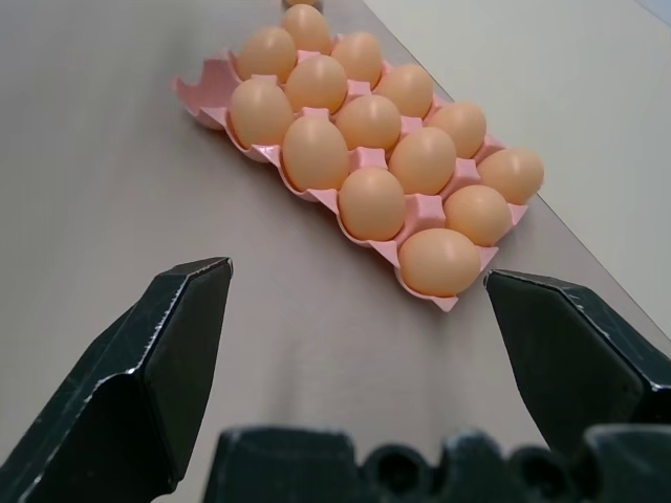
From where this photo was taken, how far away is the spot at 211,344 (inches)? Roughly 3.4 in.
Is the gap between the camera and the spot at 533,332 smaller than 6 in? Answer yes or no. Yes
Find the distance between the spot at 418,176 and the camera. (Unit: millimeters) Somewhere near 256 mm.
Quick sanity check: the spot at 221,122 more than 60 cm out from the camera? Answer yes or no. No
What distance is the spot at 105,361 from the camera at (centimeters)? The spot at 105,361 sits about 5.7 cm away.
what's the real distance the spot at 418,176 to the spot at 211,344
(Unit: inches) Around 7.8 in, point to point.
